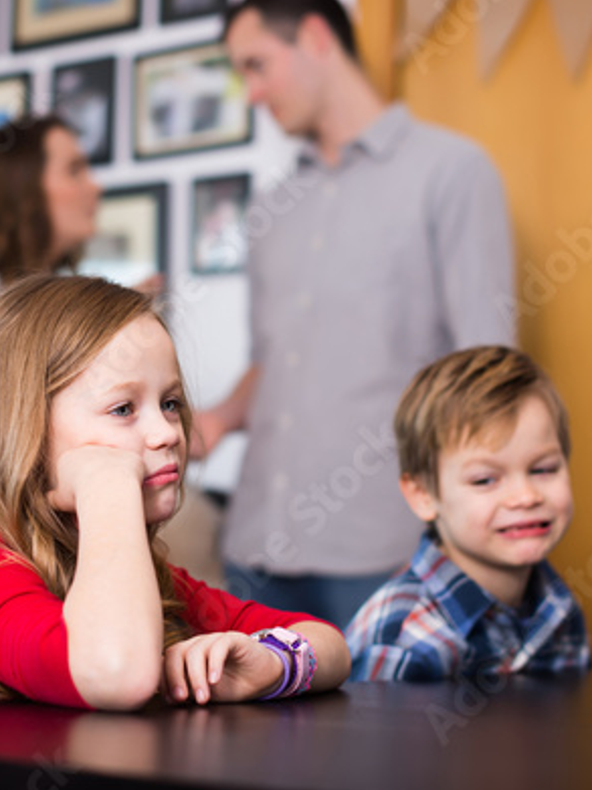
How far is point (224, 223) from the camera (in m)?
2.934
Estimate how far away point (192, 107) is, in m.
3.008
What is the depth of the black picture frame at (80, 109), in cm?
316.0
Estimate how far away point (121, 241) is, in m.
3.074
